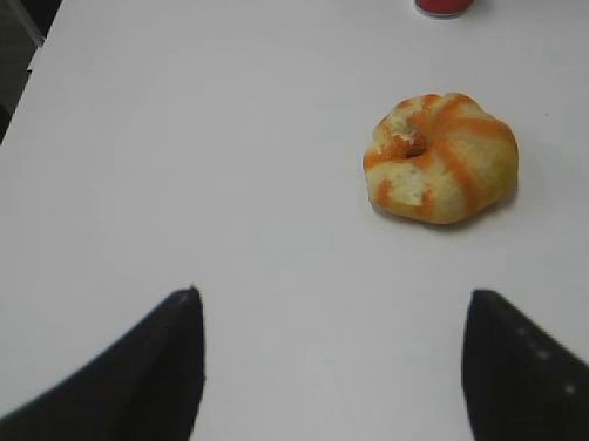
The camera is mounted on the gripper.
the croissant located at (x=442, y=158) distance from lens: 33.3 centimetres
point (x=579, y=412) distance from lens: 7.5 centimetres
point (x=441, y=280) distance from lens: 34.7 centimetres
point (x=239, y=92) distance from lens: 46.8 centimetres
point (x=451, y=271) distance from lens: 35.0 centimetres
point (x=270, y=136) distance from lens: 43.8 centimetres
